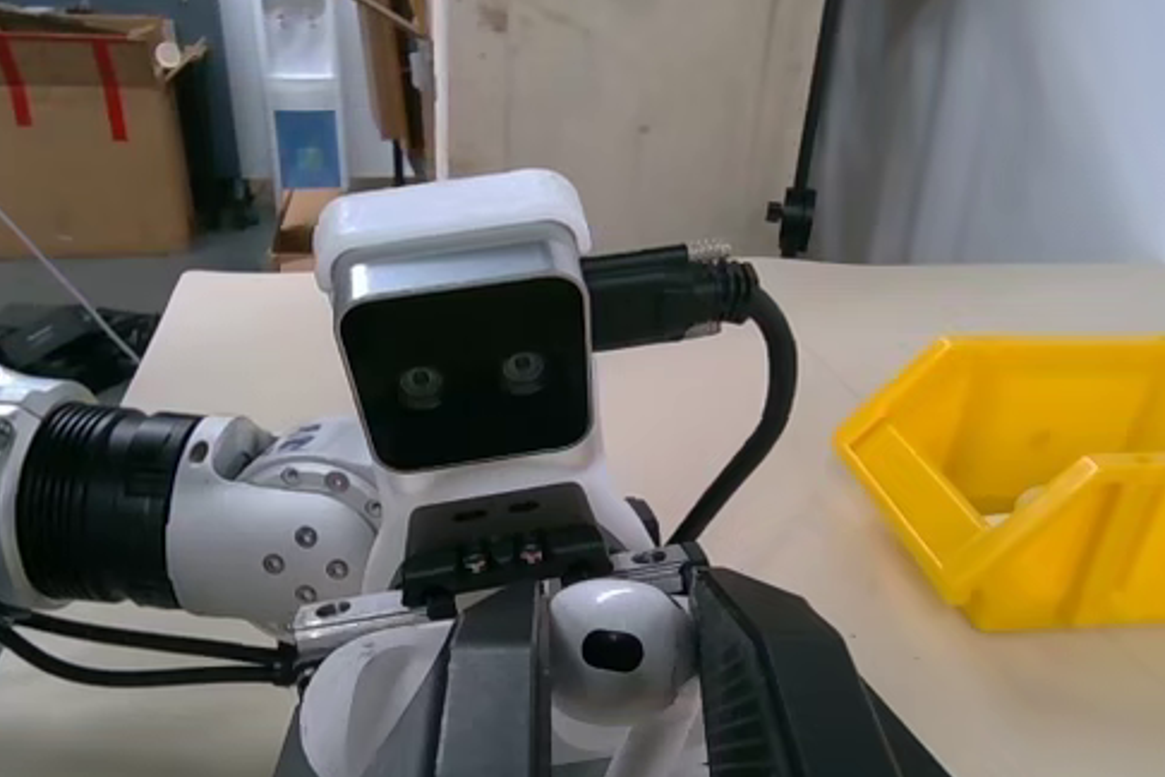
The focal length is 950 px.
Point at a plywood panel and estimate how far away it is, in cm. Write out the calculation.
Location: (612, 89)
Opposite edges: (439, 104), (804, 104)
Size in the image = 804 − 439 = 365 px
Actual size ≈ 38.8 cm
Distance from the camera = focal length × actual size ÷ size in the image = 950 × 38.8 ÷ 365 = 101.0 cm
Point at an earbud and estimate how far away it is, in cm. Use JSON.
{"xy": [622, 653], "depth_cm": 10.0}
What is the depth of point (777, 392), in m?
0.195
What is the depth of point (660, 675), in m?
0.100
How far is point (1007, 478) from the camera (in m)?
0.475
